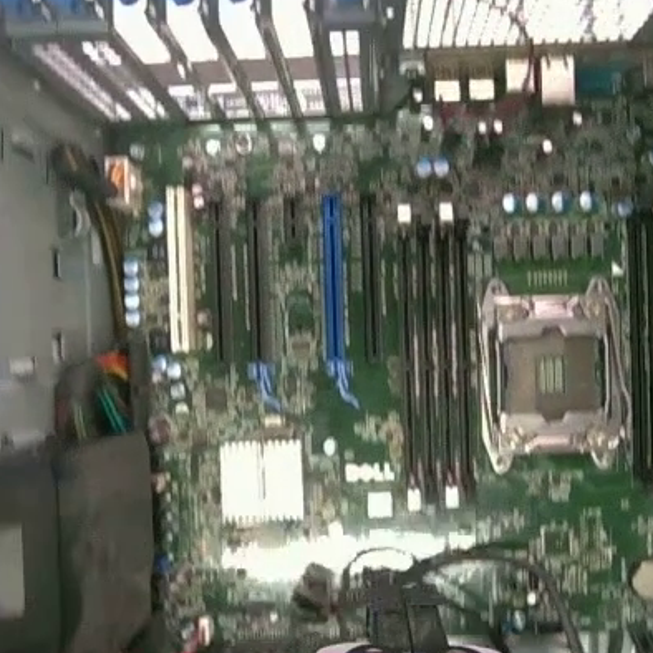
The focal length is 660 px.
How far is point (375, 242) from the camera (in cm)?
35.6
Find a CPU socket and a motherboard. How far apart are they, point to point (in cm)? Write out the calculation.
CPU socket: pixel (556, 396), depth ≈ 35.4 cm
Motherboard: pixel (426, 322), depth ≈ 35.6 cm
Difference in the image plane ≈ 8.1 cm
Depth difference = 35.6 - 35.4 = 0.2 cm
Straight-line distance = √(difference in the image plane² + depth difference²) = √(8.1² + 0.2²) = 8.1 cm
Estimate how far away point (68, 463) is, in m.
0.256
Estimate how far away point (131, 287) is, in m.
0.351
